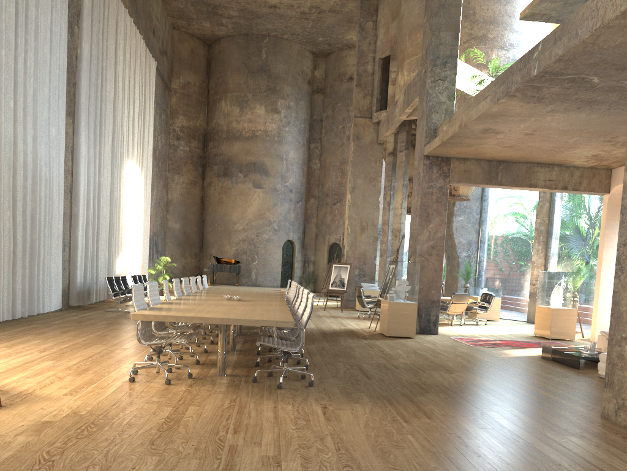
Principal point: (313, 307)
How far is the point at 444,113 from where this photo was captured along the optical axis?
11518mm

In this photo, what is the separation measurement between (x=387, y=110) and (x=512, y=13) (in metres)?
4.63

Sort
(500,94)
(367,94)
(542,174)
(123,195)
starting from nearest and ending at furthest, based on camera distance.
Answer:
(500,94) < (542,174) < (123,195) < (367,94)

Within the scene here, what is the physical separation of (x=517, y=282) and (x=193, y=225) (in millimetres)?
20187

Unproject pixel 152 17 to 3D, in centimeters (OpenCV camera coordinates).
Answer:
(-598, -1077, 1996)

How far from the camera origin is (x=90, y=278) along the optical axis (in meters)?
14.1

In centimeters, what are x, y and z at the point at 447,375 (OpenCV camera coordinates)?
(176, 88, 709)

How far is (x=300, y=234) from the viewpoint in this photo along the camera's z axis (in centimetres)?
2609

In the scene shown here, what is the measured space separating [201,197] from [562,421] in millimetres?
23217

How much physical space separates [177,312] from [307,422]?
1.98m

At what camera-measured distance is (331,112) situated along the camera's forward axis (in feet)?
84.2

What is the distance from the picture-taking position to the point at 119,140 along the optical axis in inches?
629

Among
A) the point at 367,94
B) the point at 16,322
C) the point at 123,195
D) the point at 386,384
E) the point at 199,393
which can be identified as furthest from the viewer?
the point at 367,94

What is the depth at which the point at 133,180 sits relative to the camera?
17611mm

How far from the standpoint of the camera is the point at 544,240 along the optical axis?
16277mm

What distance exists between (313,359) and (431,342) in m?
3.57

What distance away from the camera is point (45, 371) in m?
5.96

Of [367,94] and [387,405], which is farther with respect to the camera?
[367,94]

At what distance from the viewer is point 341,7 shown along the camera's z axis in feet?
69.3

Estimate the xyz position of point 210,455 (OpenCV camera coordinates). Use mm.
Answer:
(-693, 991, 3634)

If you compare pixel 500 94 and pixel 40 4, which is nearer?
pixel 500 94

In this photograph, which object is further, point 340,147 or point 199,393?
point 340,147

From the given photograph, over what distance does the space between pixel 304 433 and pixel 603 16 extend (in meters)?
4.97
